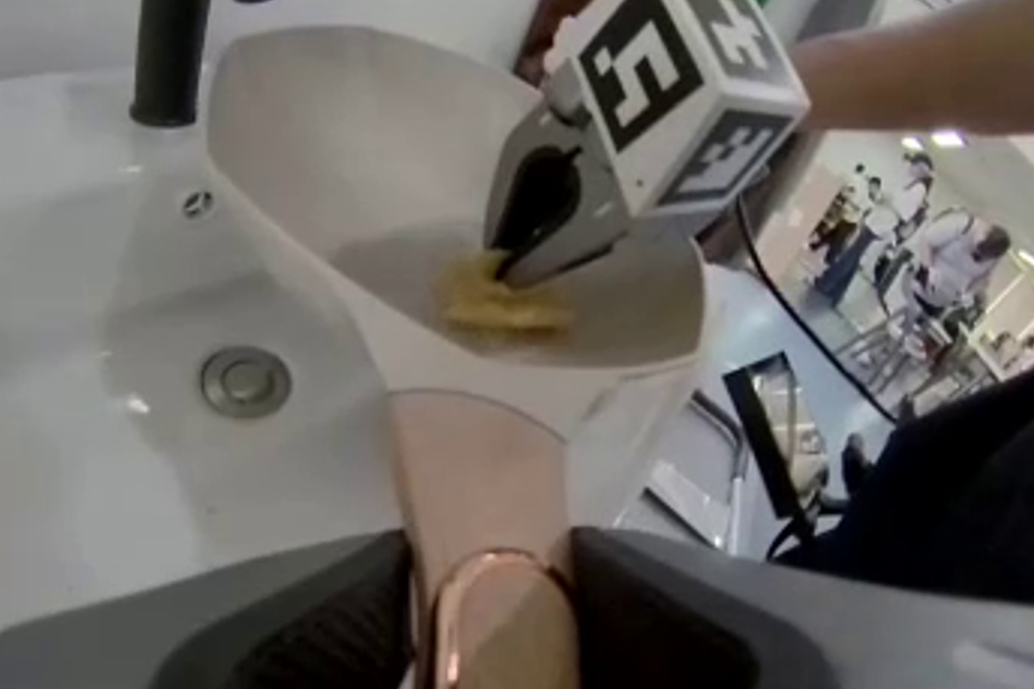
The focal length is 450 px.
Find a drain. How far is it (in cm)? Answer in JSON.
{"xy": [244, 380], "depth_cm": 28.3}
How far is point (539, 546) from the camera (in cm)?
8.9
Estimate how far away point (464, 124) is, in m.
0.338
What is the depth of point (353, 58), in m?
0.290
